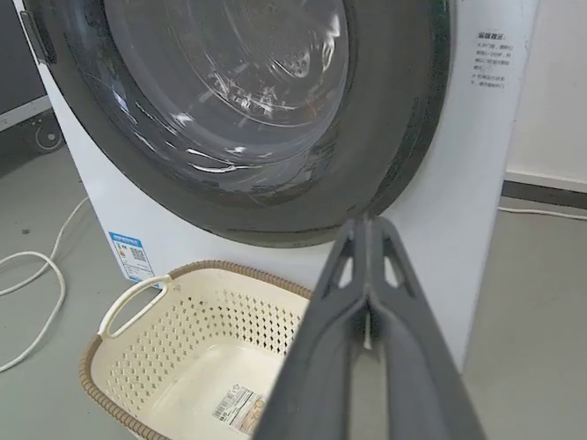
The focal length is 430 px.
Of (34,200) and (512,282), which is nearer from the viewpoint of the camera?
(512,282)

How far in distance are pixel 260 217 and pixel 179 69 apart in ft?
0.697

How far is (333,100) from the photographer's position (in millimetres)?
459

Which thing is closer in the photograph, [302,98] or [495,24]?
[495,24]

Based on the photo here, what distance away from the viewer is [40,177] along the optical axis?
129.4 centimetres

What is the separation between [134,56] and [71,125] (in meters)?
0.168

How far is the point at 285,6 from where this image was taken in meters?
0.439

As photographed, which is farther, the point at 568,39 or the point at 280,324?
the point at 568,39

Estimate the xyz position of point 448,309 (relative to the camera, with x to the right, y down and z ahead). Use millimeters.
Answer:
(196, 114, 529)

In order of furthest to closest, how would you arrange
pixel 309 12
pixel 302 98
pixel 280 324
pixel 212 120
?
pixel 280 324, pixel 212 120, pixel 302 98, pixel 309 12

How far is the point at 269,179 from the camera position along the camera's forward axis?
20.14 inches

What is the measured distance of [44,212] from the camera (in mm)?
1140

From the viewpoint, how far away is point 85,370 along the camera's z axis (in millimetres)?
537

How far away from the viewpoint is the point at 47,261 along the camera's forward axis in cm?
96.7

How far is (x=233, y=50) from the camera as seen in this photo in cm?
50.3

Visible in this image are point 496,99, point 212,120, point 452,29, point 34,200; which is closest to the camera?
point 452,29

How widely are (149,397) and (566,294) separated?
709mm

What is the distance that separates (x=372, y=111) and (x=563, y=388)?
51.5 cm

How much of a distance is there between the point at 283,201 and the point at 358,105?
0.154 meters

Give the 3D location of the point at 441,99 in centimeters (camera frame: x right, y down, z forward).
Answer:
(12.1, -9.9, 33.8)

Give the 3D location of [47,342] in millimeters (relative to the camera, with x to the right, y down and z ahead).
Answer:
(-411, 206, 787)

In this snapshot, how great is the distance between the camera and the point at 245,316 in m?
0.690

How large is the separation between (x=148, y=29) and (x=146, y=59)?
0.037 metres
